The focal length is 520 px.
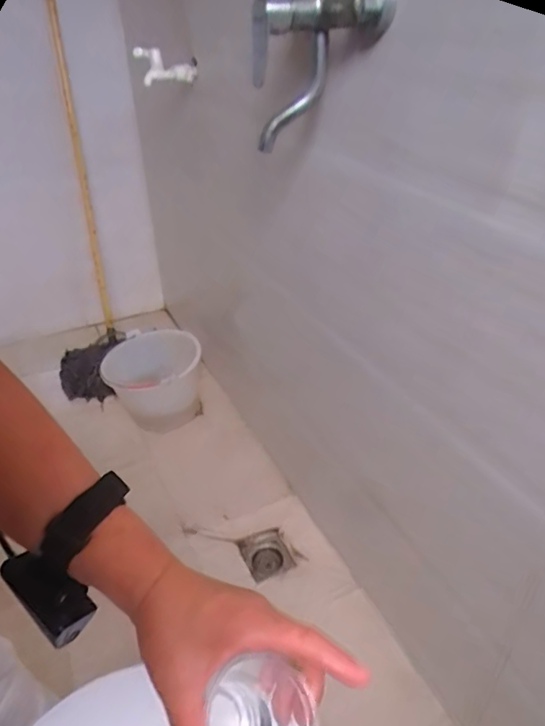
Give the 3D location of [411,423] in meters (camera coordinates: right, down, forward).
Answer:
(0.222, 0.096, 0.834)

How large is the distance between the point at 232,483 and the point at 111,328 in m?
0.81

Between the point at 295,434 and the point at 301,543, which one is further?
the point at 295,434

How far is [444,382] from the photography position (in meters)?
0.72

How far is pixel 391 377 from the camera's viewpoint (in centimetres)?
82.6

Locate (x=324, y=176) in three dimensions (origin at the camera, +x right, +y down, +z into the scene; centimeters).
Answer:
(8.3, -29.9, 83.7)

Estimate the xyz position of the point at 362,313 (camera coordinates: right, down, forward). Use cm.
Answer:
(14.6, -8.0, 84.4)

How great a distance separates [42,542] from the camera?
13.81 inches

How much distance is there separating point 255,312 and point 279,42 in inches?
34.20

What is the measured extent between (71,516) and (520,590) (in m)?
0.60

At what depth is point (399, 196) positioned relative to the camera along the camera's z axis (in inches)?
26.13

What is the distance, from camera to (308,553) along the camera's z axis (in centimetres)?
121.6

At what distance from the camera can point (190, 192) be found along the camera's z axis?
1.67m

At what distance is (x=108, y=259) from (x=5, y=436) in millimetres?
1860

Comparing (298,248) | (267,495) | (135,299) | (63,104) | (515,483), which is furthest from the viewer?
(135,299)

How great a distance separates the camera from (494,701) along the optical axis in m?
0.78

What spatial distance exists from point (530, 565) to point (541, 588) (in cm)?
2.9

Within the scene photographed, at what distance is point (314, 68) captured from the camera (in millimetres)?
702

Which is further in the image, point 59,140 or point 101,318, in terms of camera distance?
point 101,318

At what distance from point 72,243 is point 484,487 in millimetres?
1579

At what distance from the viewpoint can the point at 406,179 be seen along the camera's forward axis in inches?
24.82

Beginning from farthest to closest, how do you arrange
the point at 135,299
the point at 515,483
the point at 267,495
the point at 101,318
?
the point at 135,299, the point at 101,318, the point at 267,495, the point at 515,483

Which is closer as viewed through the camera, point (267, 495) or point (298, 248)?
point (298, 248)
